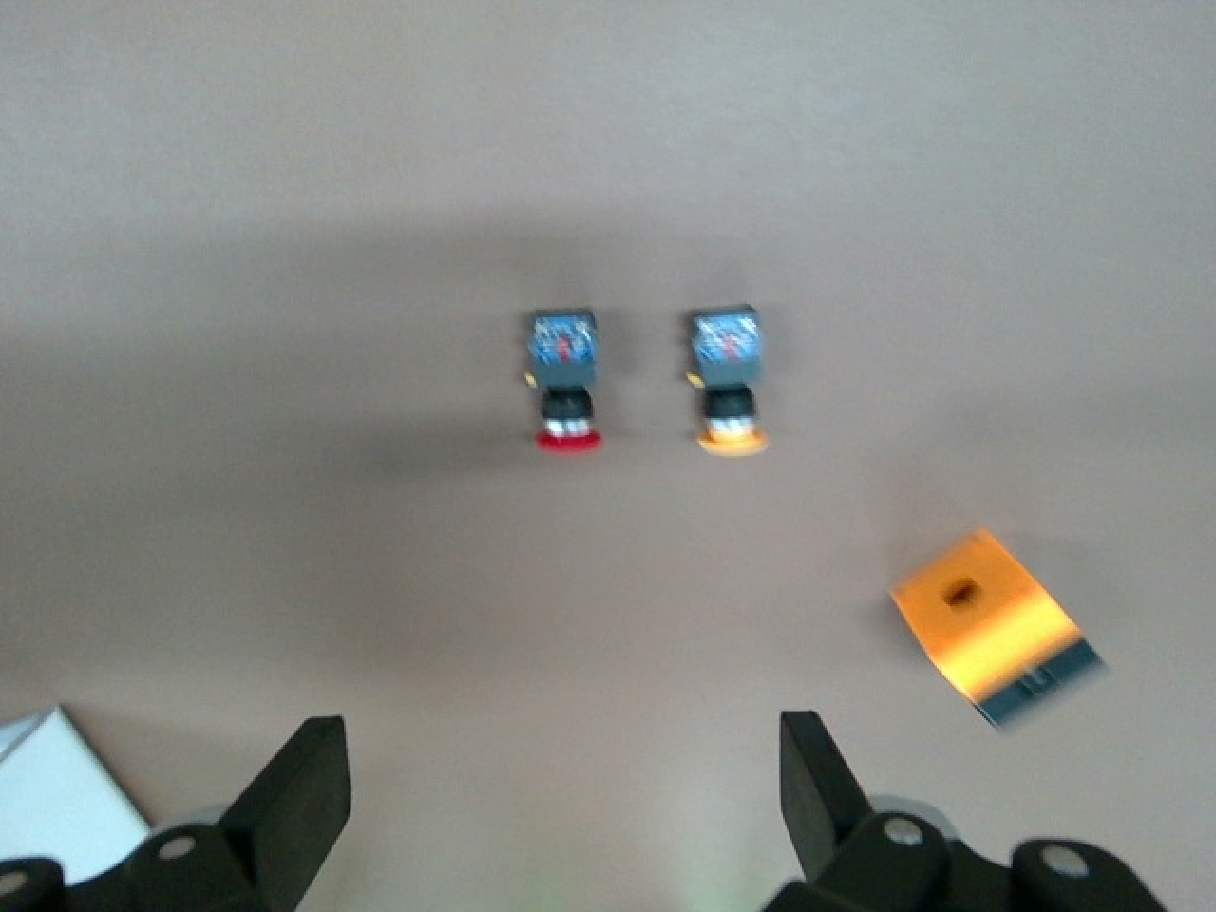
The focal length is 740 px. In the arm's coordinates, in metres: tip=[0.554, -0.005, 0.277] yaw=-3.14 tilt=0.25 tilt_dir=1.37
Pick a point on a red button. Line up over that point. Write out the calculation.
Red button: pixel (565, 392)
Where the gripper would land: (612, 391)
Error right in the image: about -0.025 m
Error up in the image: about 0.005 m
Image right, in the arm's axes = (cos(yaw), sin(yaw)) = (cos(-3.14), sin(-3.14)) = (-1.000, -0.002)
Image up, in the arm's axes = (-sin(yaw), cos(yaw)) = (0.002, -1.000)
Move = error right * image right + error up * image up = -0.025 * (-1.000, -0.002) + 0.005 * (0.002, -1.000) = (0.025, -0.005) m
New position = tip + move = (0.554, -0.005) + (0.025, -0.005) = (0.579, -0.010) m
Distance to move = sqrt(0.025^2 + (-0.005)^2) = 0.025 m
Lined up before moving (within 0.02 m)? 0.025 >= 0.02, so no
